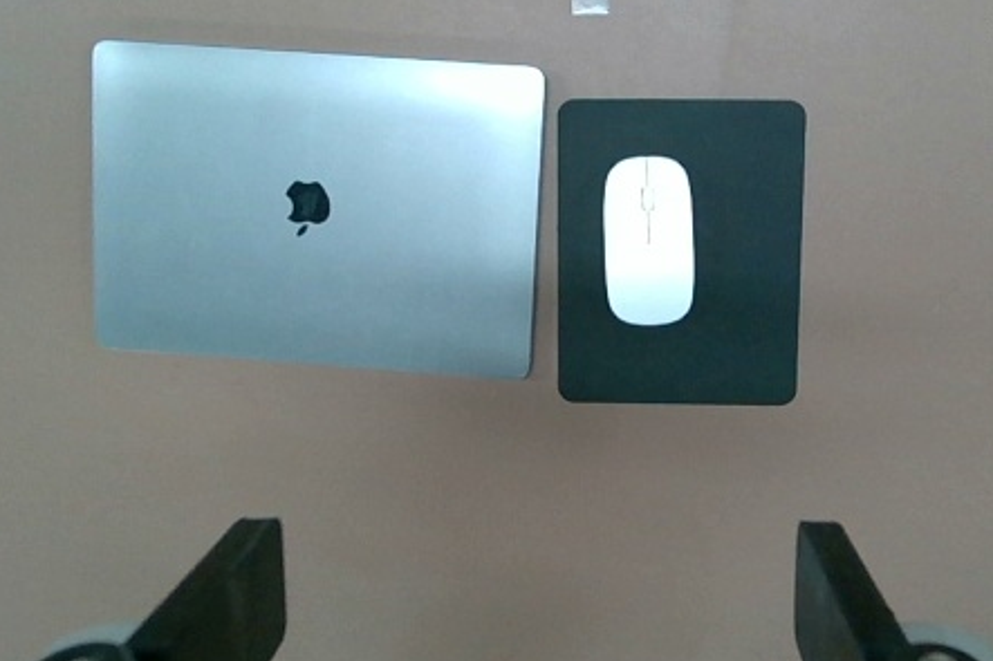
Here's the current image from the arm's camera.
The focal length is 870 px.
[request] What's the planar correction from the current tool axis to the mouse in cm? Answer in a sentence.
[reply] The end effector points straight at the mouse after shifting 4.3 centimetres right and 4.3 centimetres up.
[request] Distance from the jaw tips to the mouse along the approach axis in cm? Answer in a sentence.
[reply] Projected onto the approach axis, the distance from the fingertips to the mouse comes to 41.8 centimetres.
